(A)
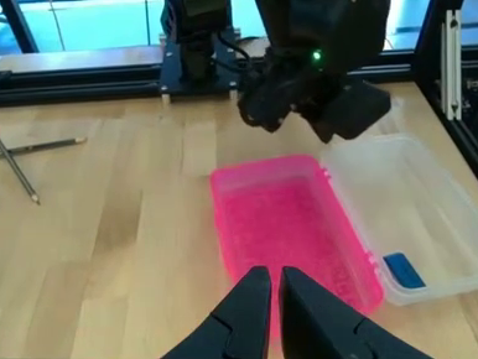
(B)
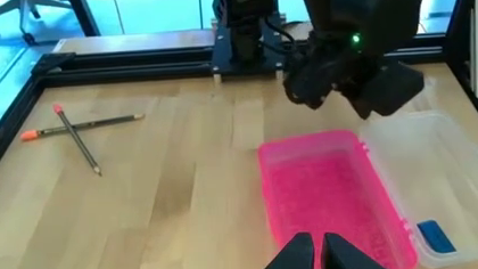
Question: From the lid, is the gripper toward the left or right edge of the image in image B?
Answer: left

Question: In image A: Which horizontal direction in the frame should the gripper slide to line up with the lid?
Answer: right

